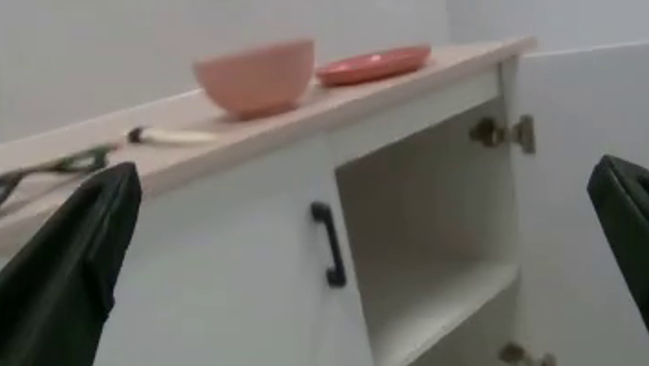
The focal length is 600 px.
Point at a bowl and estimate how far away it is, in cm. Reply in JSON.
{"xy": [253, 79], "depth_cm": 65.9}
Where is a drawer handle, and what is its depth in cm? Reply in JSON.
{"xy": [322, 215], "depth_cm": 68.5}
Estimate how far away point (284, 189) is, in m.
0.656
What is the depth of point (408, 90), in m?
0.755
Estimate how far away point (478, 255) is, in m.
1.053
